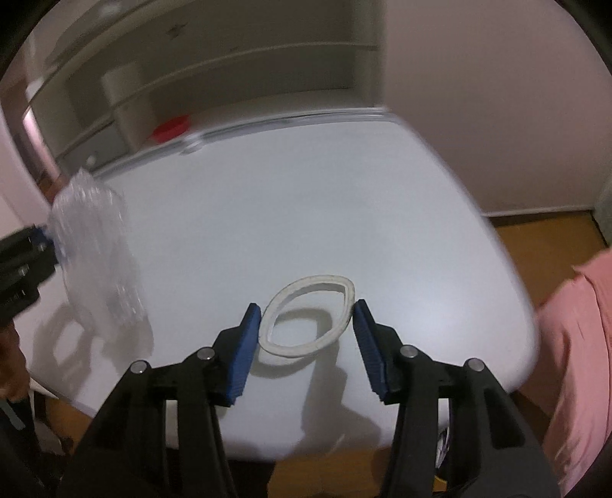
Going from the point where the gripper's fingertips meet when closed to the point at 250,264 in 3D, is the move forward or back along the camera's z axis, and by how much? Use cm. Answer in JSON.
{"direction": "forward", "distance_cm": 4.9}

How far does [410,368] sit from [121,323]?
8.57 inches

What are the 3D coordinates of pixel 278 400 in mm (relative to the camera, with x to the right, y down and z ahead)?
(-18, 89, 120)

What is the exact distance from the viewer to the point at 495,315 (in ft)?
0.437

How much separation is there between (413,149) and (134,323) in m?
0.358

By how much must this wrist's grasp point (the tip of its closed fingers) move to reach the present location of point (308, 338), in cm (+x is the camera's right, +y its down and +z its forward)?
(-0.1, 1.9, 1.3)

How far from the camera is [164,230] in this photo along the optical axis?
0.209 m

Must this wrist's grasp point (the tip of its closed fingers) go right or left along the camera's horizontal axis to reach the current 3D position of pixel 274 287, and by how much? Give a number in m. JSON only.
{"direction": "left", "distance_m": 0.025}

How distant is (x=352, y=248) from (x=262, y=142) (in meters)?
0.208

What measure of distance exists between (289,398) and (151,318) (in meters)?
0.126

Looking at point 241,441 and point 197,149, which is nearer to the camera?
point 241,441

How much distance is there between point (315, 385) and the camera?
124 millimetres

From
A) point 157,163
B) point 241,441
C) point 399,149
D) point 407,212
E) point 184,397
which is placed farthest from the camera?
point 157,163

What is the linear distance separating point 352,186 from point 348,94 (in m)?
0.317

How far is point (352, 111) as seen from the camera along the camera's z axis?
0.337m

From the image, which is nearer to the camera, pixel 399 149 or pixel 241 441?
pixel 241 441

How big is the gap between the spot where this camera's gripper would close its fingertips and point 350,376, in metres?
0.046

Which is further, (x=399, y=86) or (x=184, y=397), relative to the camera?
(x=399, y=86)

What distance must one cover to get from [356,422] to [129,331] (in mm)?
185

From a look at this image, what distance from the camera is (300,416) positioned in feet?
0.373

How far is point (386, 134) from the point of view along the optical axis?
28.5 cm

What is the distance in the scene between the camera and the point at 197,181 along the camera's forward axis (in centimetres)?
25.3

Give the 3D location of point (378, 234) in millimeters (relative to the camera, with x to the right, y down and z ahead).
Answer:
(58, -15, 186)

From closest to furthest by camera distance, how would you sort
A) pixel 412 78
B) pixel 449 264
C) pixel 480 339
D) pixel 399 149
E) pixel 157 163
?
1. pixel 480 339
2. pixel 449 264
3. pixel 399 149
4. pixel 157 163
5. pixel 412 78

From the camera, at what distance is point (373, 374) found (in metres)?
0.076

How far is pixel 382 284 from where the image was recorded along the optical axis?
0.160 meters

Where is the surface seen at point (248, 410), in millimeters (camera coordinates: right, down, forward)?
(-36, 96, 117)
